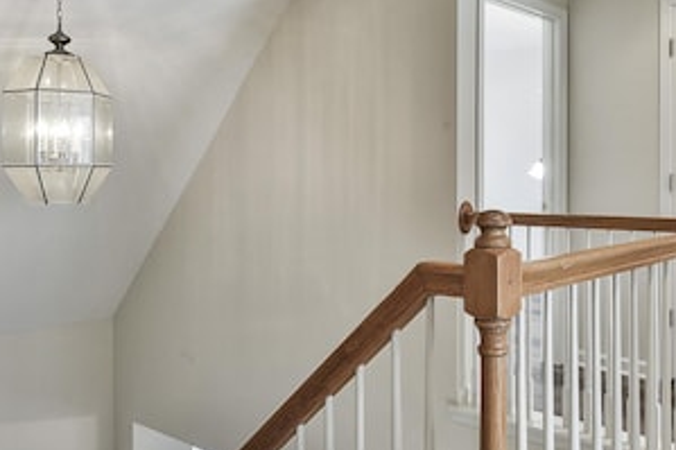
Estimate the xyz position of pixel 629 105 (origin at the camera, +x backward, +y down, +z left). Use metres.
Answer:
(-3.60, -0.64, -1.55)

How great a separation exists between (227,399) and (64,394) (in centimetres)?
142

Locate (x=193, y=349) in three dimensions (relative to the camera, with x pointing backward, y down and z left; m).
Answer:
(-4.86, 0.78, 0.88)

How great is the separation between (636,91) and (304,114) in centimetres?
178

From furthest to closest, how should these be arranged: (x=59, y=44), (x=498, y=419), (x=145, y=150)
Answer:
(x=145, y=150) > (x=59, y=44) > (x=498, y=419)

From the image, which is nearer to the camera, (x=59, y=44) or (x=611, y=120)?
(x=59, y=44)

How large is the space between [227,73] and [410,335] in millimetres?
1840

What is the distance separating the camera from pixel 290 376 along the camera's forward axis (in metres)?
4.15

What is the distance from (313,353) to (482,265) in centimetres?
289

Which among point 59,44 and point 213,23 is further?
point 213,23

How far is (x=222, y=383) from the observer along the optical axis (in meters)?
4.65

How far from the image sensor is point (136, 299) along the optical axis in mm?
5377

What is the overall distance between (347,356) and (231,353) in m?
3.25

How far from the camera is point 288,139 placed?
13.2ft

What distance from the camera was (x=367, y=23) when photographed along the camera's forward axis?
3.52 meters

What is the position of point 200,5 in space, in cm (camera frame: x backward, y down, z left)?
(-368, -109, 66)

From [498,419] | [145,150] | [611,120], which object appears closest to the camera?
[498,419]

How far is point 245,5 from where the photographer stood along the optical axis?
3.82 m

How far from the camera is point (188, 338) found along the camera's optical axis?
193 inches

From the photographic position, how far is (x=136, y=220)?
4.85 meters

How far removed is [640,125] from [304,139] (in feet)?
5.91

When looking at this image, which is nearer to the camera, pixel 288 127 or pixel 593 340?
pixel 593 340

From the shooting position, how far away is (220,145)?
4.53 metres
